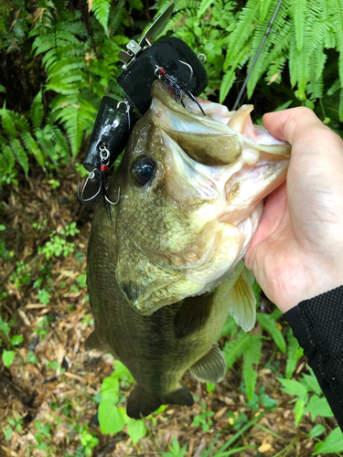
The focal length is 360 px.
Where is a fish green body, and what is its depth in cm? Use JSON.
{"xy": [177, 246], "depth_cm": 25.2}
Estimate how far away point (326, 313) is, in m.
0.232
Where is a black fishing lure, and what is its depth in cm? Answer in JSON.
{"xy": [139, 99], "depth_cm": 25.7}
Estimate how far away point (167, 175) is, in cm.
24.3
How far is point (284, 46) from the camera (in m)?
0.332
